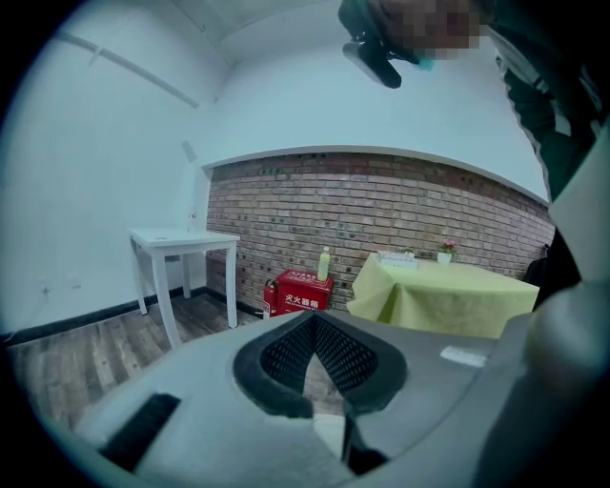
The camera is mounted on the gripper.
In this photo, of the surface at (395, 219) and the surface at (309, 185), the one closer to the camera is the surface at (395, 219).
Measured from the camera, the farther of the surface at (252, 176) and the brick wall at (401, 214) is the surface at (252, 176).
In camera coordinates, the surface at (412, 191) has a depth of 32.2 inches.
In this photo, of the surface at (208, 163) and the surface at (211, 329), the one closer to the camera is the surface at (211, 329).
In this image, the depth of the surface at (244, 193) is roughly 46.3 inches.
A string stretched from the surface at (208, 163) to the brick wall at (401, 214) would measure 67.5 inches.
